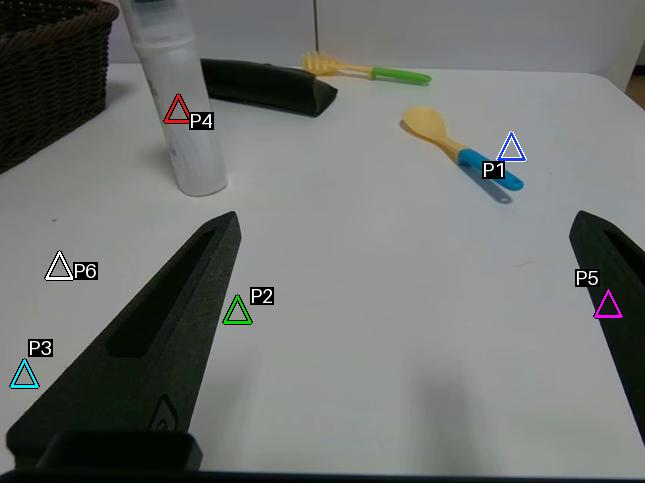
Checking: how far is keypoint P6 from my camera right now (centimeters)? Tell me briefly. It's roughly 32.7 centimeters from the lens.
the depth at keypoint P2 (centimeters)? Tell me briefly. Estimated at 27.9 centimeters.
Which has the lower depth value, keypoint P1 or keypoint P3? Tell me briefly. Keypoint P3 sits closer.
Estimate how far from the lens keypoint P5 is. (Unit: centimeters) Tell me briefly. It's 10.4 centimeters away.
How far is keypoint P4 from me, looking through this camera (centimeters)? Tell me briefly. The depth is 34.2 centimeters.
